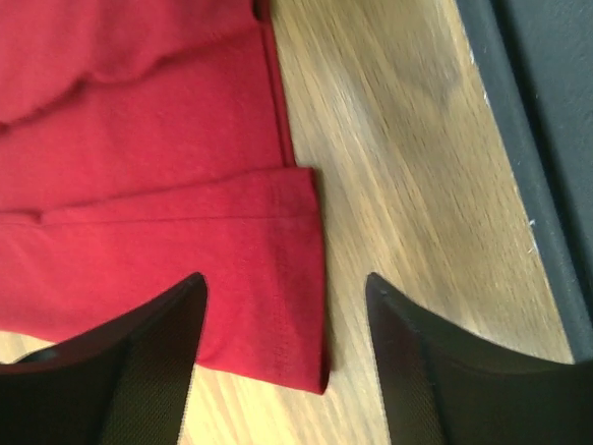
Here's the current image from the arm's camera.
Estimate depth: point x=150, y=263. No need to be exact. 24 cm
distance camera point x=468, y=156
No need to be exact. 15 cm
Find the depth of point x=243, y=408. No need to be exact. 23 cm
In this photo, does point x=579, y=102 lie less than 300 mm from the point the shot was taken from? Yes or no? Yes
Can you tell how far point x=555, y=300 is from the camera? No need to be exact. 14 cm
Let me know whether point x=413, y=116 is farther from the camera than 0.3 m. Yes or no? No
